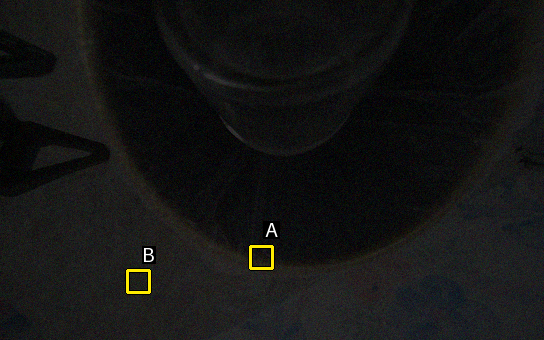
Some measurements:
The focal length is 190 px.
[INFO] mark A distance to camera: 117 mm
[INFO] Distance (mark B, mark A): 449 mm
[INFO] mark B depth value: 410 mm
